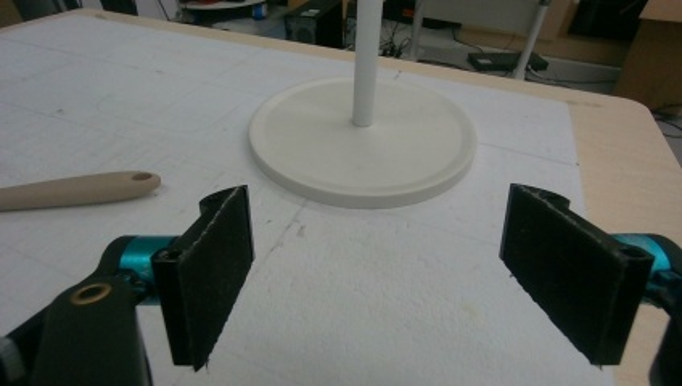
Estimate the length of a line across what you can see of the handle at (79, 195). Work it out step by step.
Real size: about 2.0 cm
Edge pixels: (78, 177), (81, 205)
Apparent size = sqrt((81 - 78)^2 + (205 - 177)^2) = 28 px
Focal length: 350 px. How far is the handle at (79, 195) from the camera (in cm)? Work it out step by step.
Distance = focal length * real size / apparent size = 350 * 2.0 / 28 = 25.0 cm
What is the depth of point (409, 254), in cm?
22.7
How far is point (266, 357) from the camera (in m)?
0.177
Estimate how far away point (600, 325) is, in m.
0.068
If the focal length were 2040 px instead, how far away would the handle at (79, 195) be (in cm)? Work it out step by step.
Distance = focal length * real size / apparent size = 2040 * 2.0 / 28 = 145.7 cm
